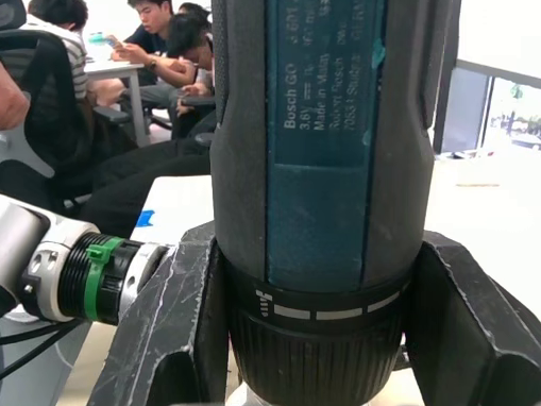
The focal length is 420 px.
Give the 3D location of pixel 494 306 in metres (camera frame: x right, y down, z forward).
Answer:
(0.034, 0.016, 0.061)

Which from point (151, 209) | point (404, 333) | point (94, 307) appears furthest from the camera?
point (151, 209)

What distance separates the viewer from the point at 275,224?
0.064 m

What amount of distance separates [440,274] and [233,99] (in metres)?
0.045

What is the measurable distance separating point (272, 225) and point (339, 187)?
0.47 inches

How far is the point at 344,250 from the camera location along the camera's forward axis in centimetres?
6.4

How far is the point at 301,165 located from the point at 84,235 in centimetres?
26.2

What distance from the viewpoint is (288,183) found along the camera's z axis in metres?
0.061

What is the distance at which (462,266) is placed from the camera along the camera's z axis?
6.9cm

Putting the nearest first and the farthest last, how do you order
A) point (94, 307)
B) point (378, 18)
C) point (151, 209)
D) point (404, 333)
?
point (378, 18), point (404, 333), point (94, 307), point (151, 209)

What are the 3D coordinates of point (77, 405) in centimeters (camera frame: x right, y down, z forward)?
(-12.7, 13.3, 27.9)

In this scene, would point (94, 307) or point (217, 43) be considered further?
point (94, 307)

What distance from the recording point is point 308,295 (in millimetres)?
67

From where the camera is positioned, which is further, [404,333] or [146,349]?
[404,333]

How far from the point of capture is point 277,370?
0.080 meters

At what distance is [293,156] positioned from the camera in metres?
0.060

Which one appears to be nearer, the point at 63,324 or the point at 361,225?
the point at 361,225

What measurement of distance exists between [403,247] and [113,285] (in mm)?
234

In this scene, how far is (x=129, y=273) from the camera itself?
0.868 feet

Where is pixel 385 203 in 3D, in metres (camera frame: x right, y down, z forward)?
(0.017, 0.000, 0.062)

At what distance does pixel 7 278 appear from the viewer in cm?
26.2

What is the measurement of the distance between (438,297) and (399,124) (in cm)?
3.1
